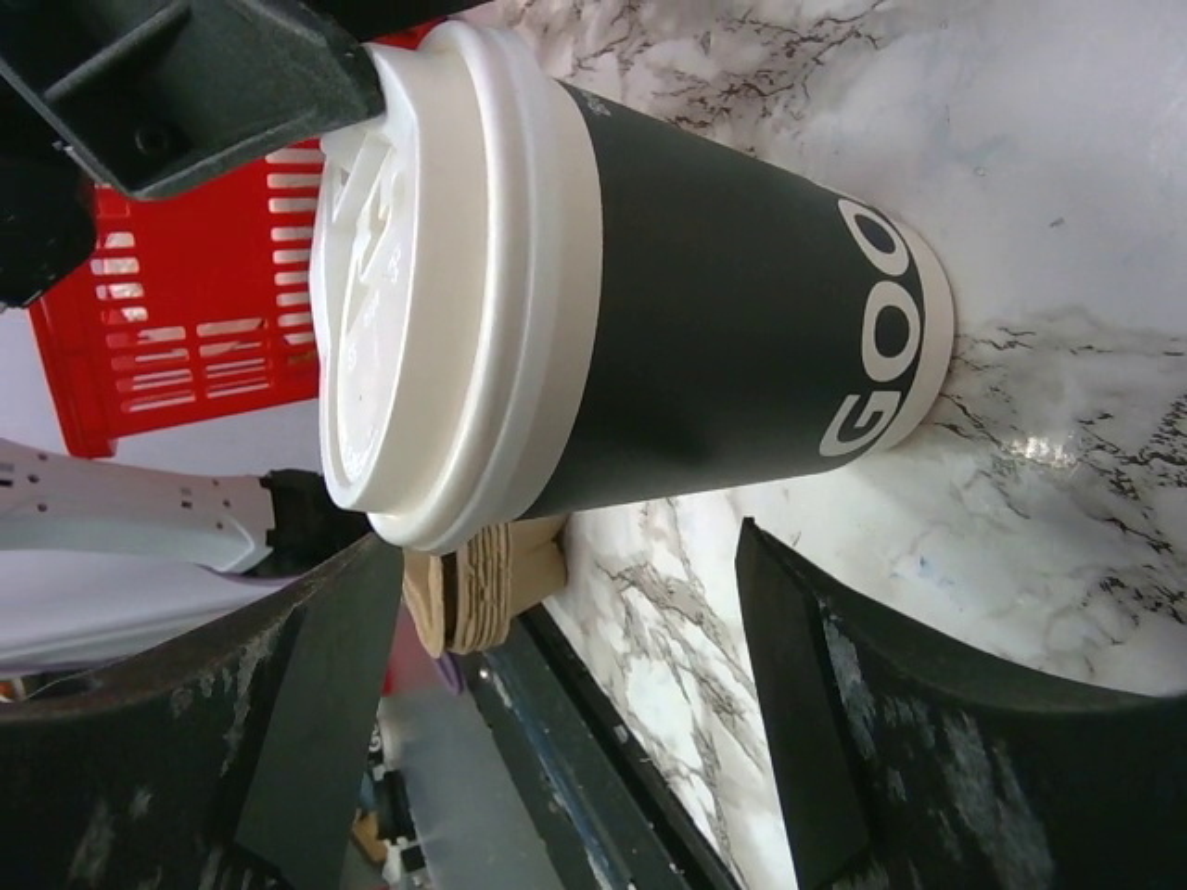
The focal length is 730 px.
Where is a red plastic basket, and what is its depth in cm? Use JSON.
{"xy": [182, 325], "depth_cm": 46.8}
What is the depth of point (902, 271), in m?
0.15
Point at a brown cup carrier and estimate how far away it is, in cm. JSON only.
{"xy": [464, 594], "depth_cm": 32.3}
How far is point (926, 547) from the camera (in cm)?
17.4
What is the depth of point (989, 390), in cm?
15.5
